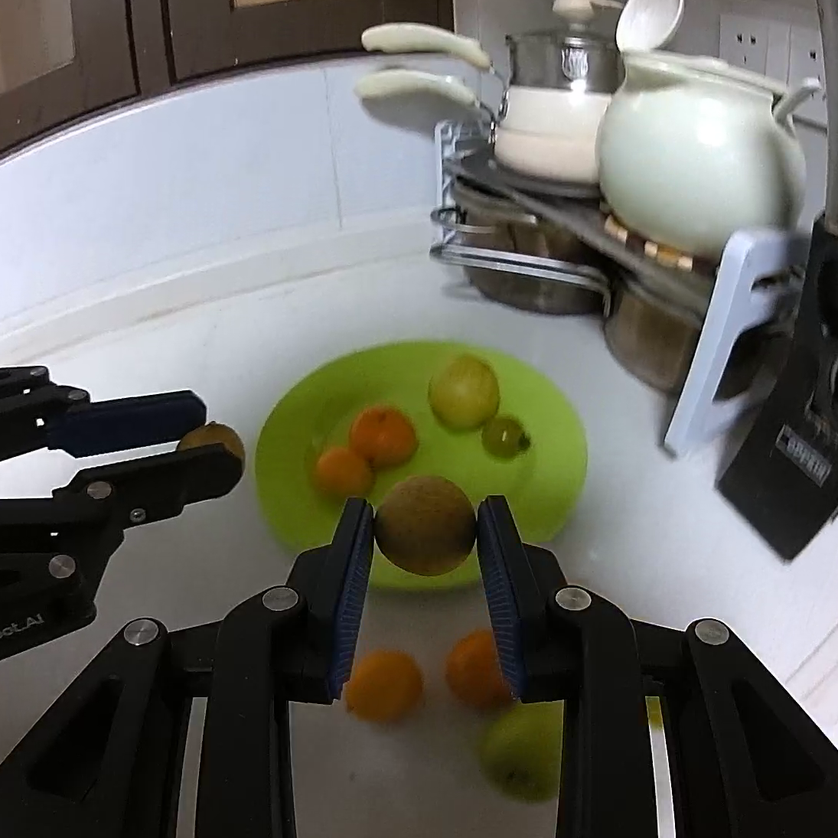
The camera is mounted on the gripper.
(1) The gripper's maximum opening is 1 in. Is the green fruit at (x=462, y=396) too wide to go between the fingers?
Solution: Yes
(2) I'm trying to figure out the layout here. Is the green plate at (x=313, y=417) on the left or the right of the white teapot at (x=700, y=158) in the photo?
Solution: Left
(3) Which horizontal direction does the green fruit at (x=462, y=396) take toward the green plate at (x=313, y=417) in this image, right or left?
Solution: Left
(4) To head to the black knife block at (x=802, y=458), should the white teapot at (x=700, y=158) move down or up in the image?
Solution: Down
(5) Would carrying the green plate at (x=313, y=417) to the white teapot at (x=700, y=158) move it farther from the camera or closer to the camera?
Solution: Closer
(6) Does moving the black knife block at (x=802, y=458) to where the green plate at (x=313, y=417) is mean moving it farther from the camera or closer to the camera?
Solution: Farther
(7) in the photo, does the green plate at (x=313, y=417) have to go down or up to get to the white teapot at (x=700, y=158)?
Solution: Up
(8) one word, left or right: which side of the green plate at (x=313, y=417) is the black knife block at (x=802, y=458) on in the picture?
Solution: Right
